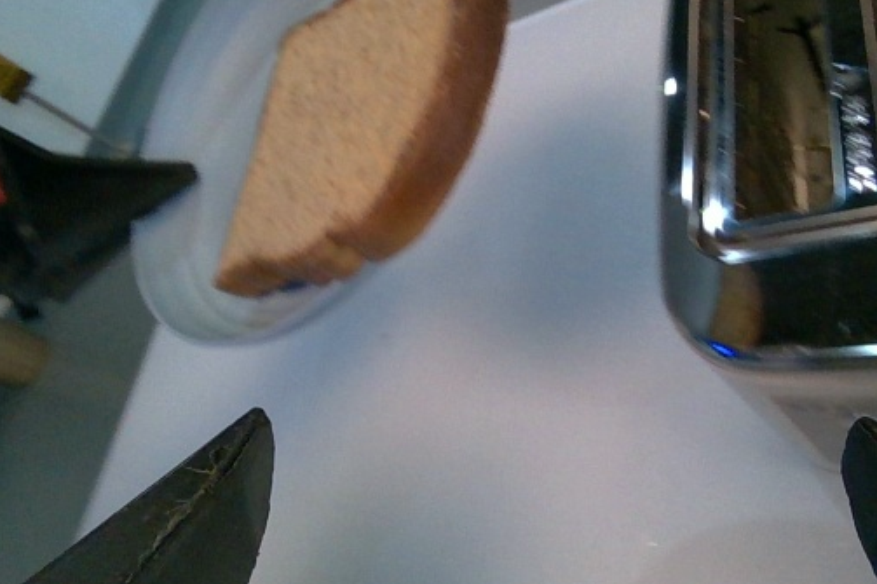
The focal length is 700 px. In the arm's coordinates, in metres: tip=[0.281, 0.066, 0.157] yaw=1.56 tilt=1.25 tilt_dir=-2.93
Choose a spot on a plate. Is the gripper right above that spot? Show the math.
Plate: at (241, 32)
Going straight down, the gripper lands: below the picture
Gap right in the picture ≈ -0.161 m
Gap up in the picture ≈ 0.247 m
Picture right, in the arm's axes = (cos(yaw), sin(yaw)) = (cos(1.56), sin(1.56)) = (0.011, 1.000)
Picture up, in the arm's axes = (-sin(yaw), cos(yaw)) = (-1.000, 0.011)
Move = gap right × picture right + gap up × picture up = -0.161 × (0.011, 1.000) + 0.247 × (-1.000, 0.011) = (-0.249, -0.158) m
Goal = tip + move = (0.281, 0.066) + (-0.249, -0.158) = (0.032, -0.092) m
Distance to move = √((-0.249)² + (-0.158)²) = 0.295 m
Lined up (within 0.02 m)? 0.295 ≥ 0.02, so no
